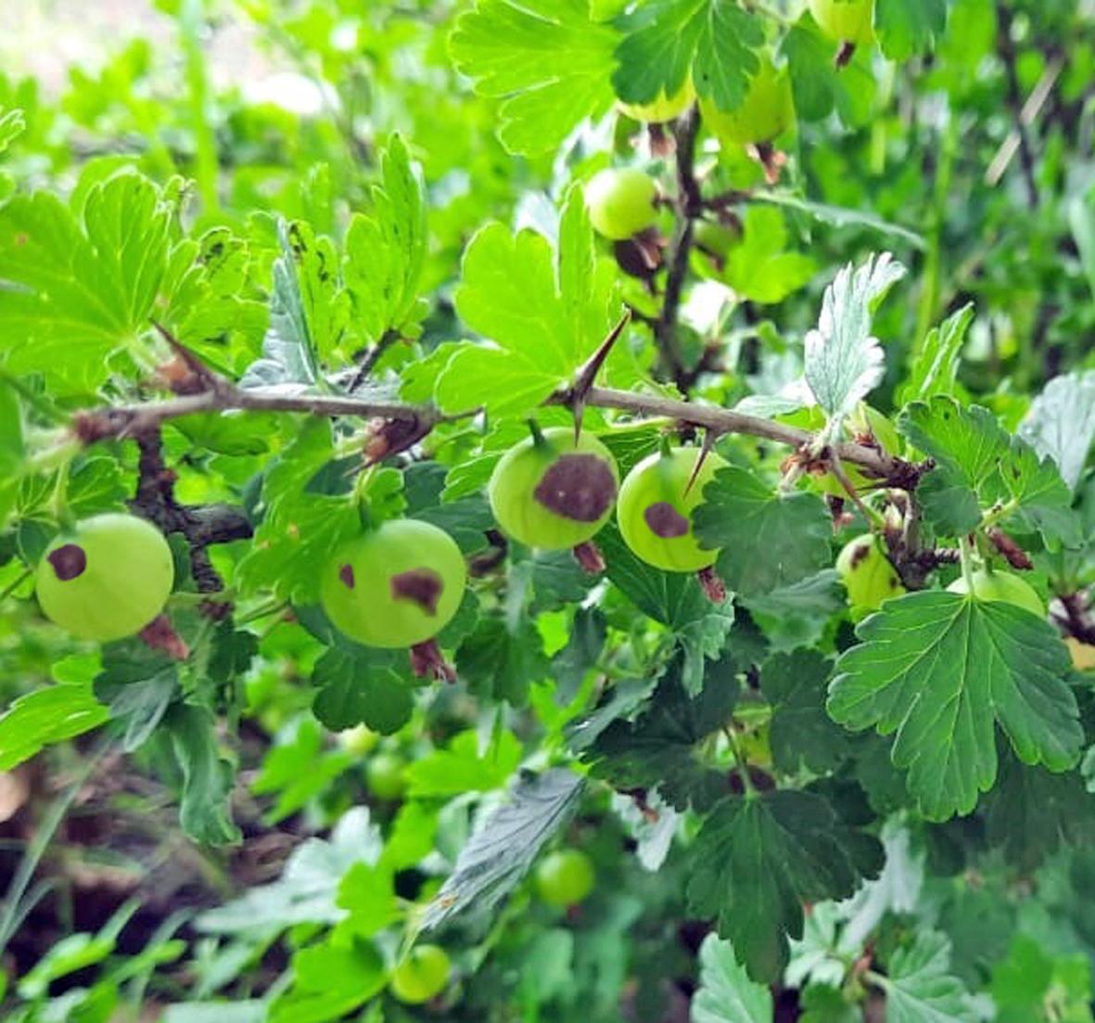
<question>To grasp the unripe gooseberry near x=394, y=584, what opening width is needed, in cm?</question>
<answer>~1.6 centimeters</answer>
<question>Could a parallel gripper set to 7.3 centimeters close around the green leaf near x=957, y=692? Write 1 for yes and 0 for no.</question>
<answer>1</answer>
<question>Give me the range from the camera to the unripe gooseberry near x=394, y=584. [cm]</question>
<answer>~18.5 centimeters</answer>
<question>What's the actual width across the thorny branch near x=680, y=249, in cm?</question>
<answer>~0.3 centimeters</answer>
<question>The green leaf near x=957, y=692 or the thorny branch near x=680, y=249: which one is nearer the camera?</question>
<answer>the green leaf</answer>
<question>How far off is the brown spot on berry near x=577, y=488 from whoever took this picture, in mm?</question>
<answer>~183 millimeters</answer>
